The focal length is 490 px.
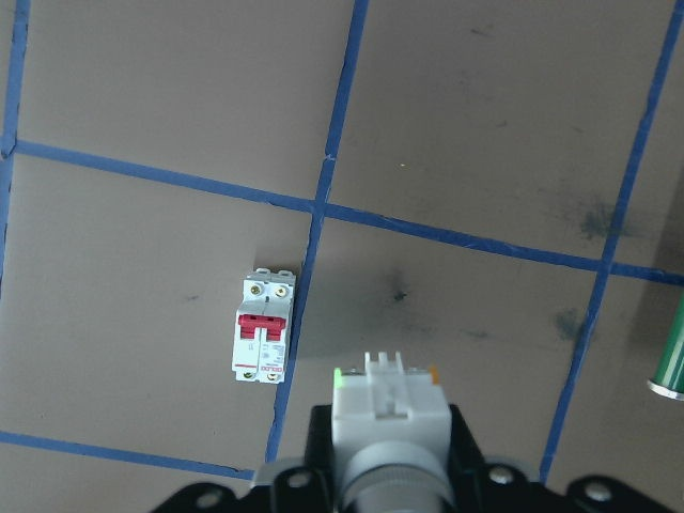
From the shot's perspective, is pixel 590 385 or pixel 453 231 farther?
pixel 590 385

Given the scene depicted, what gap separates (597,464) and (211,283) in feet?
1.234

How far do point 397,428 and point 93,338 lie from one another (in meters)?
0.348

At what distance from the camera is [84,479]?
418 mm

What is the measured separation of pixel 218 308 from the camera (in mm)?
399

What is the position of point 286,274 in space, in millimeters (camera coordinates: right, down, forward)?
(-48, 16, 389)

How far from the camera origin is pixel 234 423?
1.369 ft

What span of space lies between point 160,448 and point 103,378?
76mm

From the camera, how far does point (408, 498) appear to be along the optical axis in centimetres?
10.8

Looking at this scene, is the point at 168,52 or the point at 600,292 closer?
the point at 168,52

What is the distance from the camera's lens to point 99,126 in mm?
369

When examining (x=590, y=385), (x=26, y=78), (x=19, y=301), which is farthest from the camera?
(x=590, y=385)

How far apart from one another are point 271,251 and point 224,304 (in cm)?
5.8

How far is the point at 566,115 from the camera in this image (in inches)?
15.28

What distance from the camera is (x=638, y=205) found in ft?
1.325

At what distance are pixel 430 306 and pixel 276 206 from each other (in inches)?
5.88

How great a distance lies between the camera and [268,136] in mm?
378

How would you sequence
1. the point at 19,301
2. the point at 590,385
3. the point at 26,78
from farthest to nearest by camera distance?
1. the point at 590,385
2. the point at 19,301
3. the point at 26,78

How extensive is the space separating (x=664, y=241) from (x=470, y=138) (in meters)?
0.187

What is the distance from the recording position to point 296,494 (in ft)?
0.350

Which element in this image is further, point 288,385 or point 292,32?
point 288,385

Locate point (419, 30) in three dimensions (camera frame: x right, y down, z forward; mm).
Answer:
(54, -168, 371)

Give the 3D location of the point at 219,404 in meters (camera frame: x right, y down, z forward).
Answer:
(-0.108, 0.126, 0.413)
